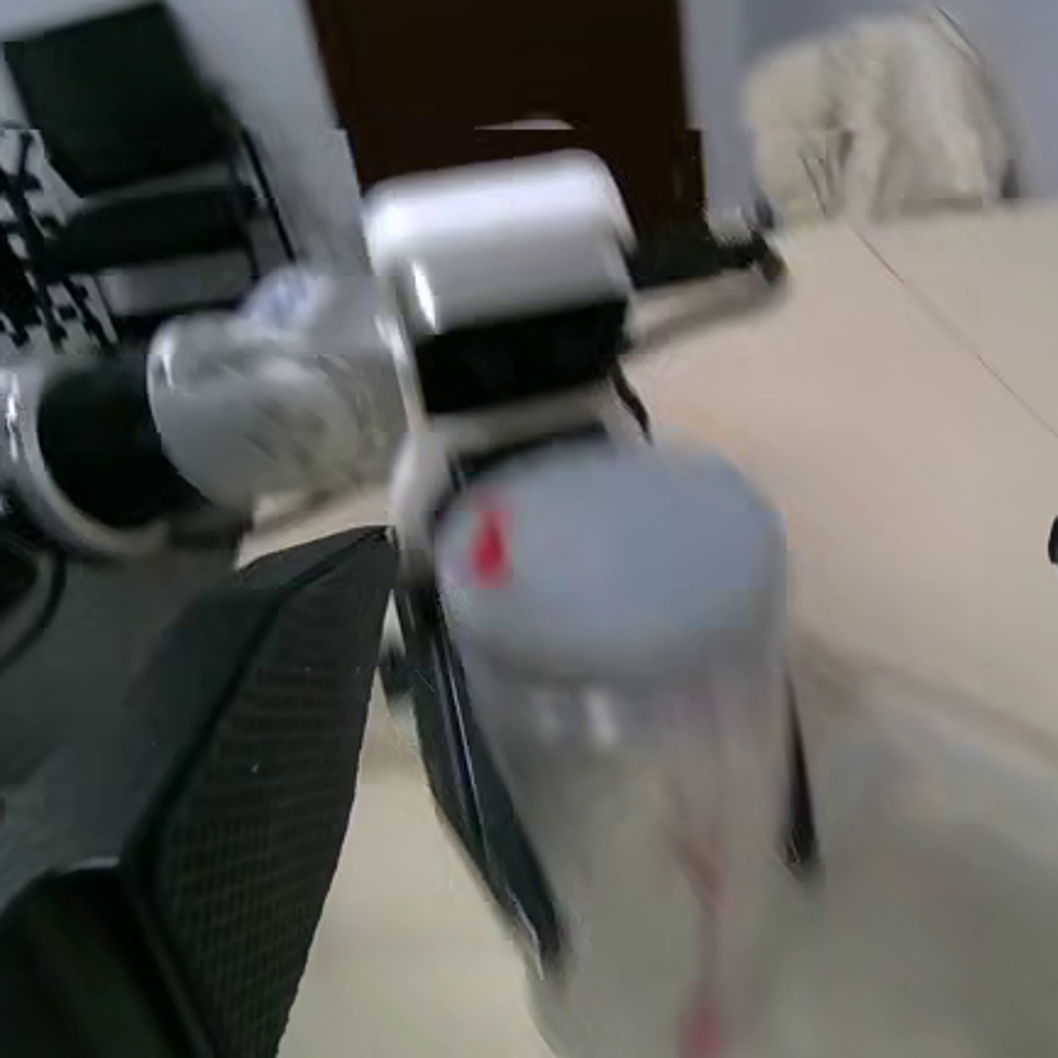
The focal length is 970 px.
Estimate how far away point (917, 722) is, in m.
0.331
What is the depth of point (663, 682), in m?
0.115
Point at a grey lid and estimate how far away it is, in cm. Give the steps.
Pixel: (634, 568)
Edges: (438, 563), (785, 563)
Span in pixels = 785 - 438 = 347 px
True span ≈ 4.6 cm
Depth = focal length × true span / span in pixels = 970 × 4.6 / 347 = 12.9 cm
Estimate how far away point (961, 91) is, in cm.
119.7
